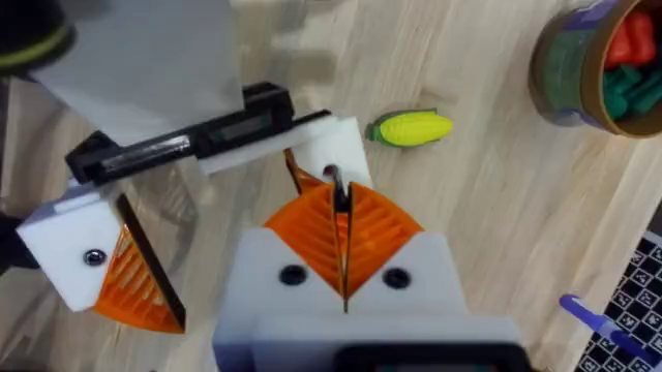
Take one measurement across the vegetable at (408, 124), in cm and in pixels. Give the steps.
True span ≈ 3.7 cm
Edges: (408, 111), (410, 147)
Apparent span = √((410 - 408)² + (147 - 111)²) = 36 px
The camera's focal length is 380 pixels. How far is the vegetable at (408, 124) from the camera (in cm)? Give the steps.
Distance from the camera = focal length · true span / apparent span = 380 · 3.7 / 36 = 39.1 cm
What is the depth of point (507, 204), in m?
0.47
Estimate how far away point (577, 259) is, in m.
0.53
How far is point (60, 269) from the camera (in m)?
0.19
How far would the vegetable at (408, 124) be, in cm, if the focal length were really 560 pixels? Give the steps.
Distance from the camera = focal length · true span / apparent span = 560 · 3.7 / 36 = 57.6 cm
